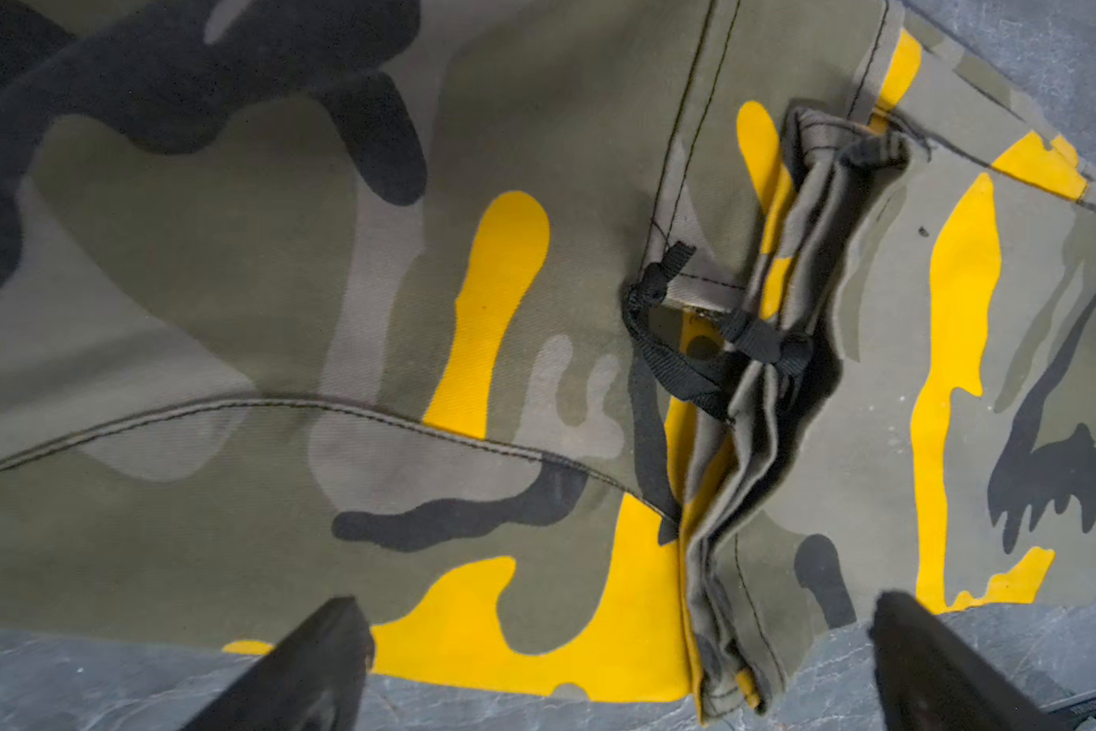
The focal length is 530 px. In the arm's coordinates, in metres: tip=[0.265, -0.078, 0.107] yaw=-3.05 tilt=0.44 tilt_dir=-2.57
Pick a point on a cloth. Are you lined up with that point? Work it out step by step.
Cloth: pixel (286, 140)
Spot straight below the gripper: (519, 475)
Error right in the picture ≈ -0.047 m
Error up in the picture ≈ 0.080 m
Picture right, in the arm's axes = (cos(yaw), sin(yaw)) = (cos(-3.05), sin(-3.05)) = (-0.996, -0.091)
Picture up, in the arm's axes = (-sin(yaw), cos(yaw)) = (0.091, -0.996)
Move = error right × picture right + error up × picture up = -0.047 × (-0.996, -0.091) + 0.080 × (0.091, -0.996) = (0.054, -0.075) m
Target = tip + move = (0.265, -0.078) + (0.054, -0.075) = (0.319, -0.153) m
Distance to move = √(0.054² + (-0.075)²) = 0.092 m
Lined up (within 0.02 m)? 0.092 ≥ 0.02, so no
